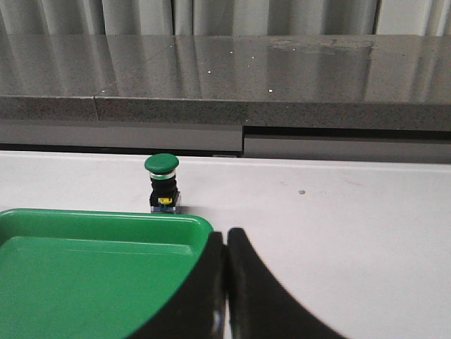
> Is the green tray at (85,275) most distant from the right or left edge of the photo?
right
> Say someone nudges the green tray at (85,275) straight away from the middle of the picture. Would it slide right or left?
left
